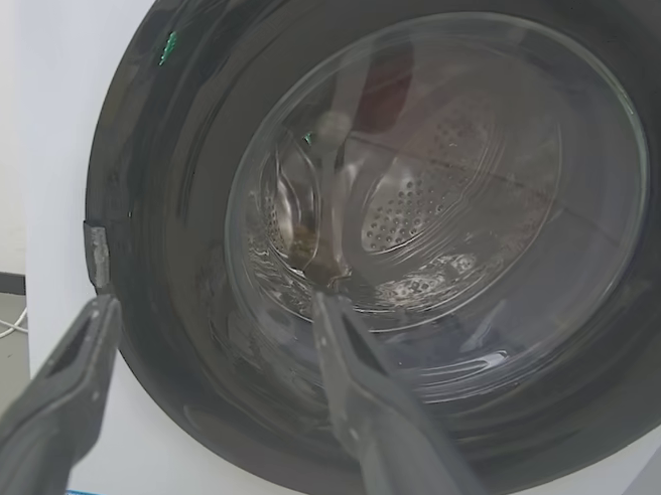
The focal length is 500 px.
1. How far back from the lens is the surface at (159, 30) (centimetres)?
Roughly 29.0cm from the viewpoint.
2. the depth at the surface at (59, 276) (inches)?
It's about 14.4in away.
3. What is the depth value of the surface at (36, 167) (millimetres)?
Somewhere near 327mm.
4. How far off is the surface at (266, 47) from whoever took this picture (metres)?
Somewhere near 0.312m.
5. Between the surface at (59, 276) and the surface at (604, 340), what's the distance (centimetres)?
About 44.5cm, straight-line.
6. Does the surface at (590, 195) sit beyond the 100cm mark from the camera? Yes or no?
no
